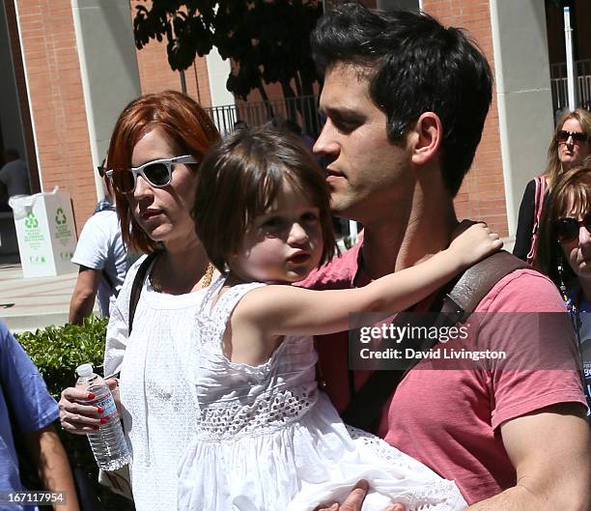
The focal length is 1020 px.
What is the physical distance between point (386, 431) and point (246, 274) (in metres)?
0.54

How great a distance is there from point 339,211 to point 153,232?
1037 millimetres

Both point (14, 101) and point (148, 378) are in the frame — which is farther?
point (14, 101)

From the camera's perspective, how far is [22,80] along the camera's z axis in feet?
71.4

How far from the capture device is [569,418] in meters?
2.00

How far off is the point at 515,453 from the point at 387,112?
82cm

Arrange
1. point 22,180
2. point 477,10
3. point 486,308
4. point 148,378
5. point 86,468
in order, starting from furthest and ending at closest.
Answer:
point 22,180, point 477,10, point 86,468, point 148,378, point 486,308

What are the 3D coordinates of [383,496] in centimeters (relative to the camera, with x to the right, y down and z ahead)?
(19, 52, 219)

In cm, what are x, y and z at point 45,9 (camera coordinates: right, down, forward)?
(-419, -413, 1705)

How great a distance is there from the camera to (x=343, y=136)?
2357 mm

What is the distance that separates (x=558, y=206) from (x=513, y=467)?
7.29ft

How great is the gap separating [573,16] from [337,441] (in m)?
21.1

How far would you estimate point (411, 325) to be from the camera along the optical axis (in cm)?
228

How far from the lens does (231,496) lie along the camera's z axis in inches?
91.1

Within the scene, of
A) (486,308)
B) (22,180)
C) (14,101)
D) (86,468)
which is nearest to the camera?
(486,308)

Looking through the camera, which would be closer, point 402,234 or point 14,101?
point 402,234

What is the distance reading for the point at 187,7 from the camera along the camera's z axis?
16.5 metres

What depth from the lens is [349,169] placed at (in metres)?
2.35

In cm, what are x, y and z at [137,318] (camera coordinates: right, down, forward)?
(-51, 20, 325)

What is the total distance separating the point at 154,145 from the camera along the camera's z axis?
3281 millimetres

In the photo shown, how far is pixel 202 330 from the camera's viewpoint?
2490 millimetres

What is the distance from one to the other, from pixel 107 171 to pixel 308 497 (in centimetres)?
156
